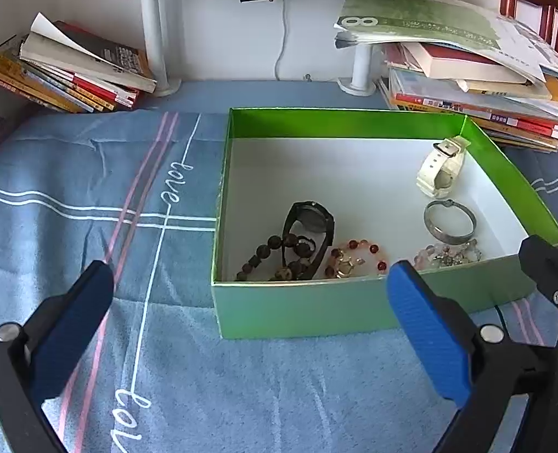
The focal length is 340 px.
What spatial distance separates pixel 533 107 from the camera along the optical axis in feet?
1.161

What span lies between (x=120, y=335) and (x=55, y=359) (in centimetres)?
17.1

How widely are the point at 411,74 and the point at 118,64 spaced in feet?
1.379

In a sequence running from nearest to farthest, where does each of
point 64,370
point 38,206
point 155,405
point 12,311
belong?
point 64,370
point 155,405
point 12,311
point 38,206

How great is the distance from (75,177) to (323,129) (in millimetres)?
287

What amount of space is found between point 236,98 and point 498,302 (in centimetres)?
45.7

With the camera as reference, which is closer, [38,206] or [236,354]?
[236,354]

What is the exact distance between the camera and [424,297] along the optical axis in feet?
0.303

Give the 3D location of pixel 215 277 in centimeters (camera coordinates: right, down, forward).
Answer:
(-3.3, 2.8, 17.9)

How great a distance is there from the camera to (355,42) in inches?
12.24

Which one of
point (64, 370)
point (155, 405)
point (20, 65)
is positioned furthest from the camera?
point (20, 65)

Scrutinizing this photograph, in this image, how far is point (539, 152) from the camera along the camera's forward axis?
41.2 cm

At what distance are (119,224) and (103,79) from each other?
0.256m

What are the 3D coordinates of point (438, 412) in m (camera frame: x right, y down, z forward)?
(0.111, 0.134, 0.190)

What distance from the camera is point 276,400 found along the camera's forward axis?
7.92 inches

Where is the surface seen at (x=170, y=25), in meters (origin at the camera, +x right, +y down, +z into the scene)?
(-0.185, -0.345, 0.487)

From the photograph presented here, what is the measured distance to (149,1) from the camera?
393 millimetres

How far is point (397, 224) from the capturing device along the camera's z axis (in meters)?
0.311

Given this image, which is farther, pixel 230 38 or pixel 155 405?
pixel 230 38

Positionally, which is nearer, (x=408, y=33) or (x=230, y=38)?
(x=408, y=33)

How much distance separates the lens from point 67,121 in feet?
1.346

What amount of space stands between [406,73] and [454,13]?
119mm

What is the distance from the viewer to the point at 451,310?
0.278 feet
